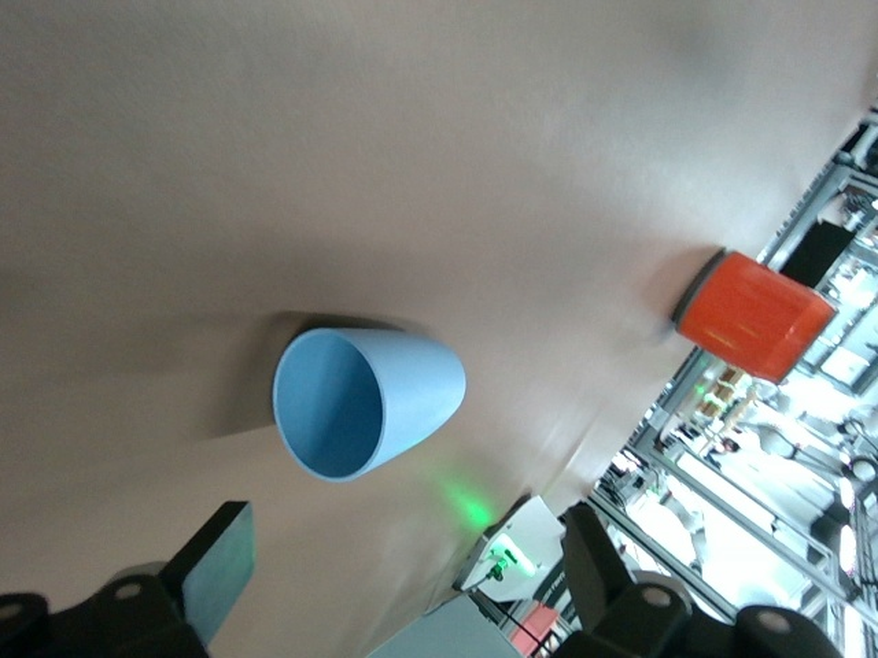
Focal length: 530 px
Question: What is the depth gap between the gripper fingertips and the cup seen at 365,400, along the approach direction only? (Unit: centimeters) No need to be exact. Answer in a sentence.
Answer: The along-axis distance from the fingertips to the cup seen at 365,400 works out to 17 cm.

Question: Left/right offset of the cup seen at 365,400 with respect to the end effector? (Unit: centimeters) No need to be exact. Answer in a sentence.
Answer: The left/right gap between the gripper fingers and the cup seen at 365,400 measures 4 cm to the left.

